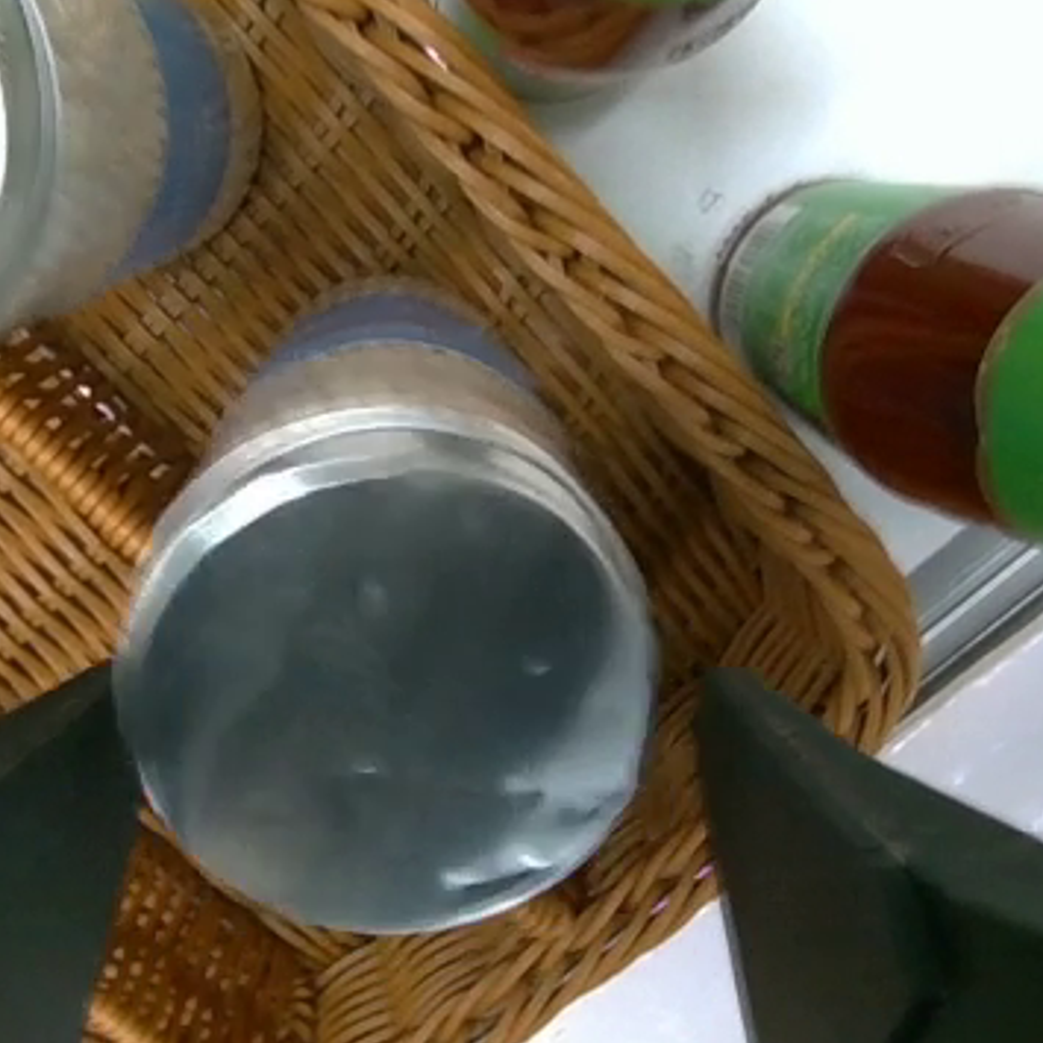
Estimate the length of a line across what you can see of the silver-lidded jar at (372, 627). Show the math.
Physical span ≈ 5.6 cm
Endpoints: (133, 763), (596, 502)
Span in pixels = √((596 - 133)² + (763 - 502)²) = 531 px
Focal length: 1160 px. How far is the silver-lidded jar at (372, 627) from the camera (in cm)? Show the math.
Depth = focal length × physical span / span in pixels = 1160 × 5.6 / 531 = 12.2 cm
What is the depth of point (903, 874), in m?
0.080
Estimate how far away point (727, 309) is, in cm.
24.6
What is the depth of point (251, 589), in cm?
11.5
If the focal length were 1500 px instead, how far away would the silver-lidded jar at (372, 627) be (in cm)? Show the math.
Depth = focal length × physical span / span in pixels = 1500 × 5.6 / 531 = 15.8 cm
